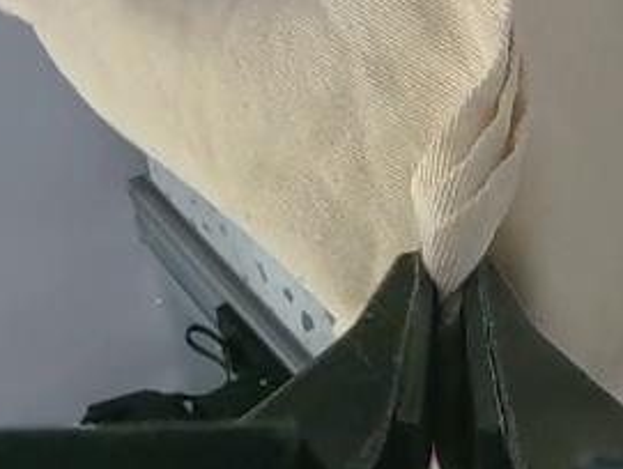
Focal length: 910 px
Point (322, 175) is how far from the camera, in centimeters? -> 16.8 cm
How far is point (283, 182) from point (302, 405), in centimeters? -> 9.1 cm
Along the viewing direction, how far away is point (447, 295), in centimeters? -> 12.7 cm
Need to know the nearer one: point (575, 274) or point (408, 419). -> point (408, 419)
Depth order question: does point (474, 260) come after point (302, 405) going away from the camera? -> yes
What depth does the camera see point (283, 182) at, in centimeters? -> 17.3 cm
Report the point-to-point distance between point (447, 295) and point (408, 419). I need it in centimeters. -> 4.7 cm
